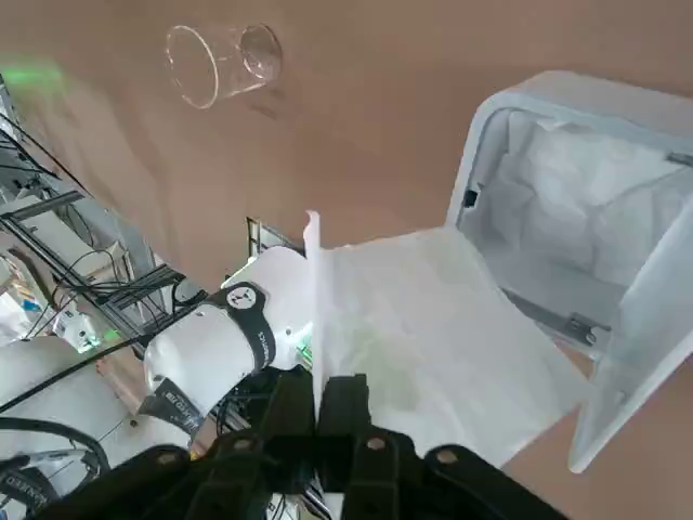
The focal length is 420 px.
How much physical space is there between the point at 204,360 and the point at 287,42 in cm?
36.8

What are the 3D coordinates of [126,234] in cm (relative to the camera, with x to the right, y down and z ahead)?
(-160.3, -21.5, 298.5)

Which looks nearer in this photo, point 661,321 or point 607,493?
point 661,321

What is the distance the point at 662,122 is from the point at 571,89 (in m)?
0.060

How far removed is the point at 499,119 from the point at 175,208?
26.22 inches

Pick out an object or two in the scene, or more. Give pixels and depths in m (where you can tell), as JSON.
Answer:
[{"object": "bin", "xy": [563, 228], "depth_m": 0.341}, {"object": "flat white tissue", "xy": [433, 347]}]

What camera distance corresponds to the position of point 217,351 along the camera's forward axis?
49.9 centimetres

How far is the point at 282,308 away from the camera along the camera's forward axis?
1.835ft

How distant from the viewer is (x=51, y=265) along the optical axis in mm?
1646

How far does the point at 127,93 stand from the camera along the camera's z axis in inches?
27.37

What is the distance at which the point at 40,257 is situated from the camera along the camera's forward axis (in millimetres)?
1681

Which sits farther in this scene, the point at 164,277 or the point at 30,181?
the point at 30,181

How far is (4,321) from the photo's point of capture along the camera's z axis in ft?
6.706

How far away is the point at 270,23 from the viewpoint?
1.488 feet

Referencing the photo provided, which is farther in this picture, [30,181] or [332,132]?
[30,181]

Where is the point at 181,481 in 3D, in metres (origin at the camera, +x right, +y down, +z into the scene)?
(-0.039, 0.050, 0.095)

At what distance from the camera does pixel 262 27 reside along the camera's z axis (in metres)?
0.459

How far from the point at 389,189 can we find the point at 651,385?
13.44 inches
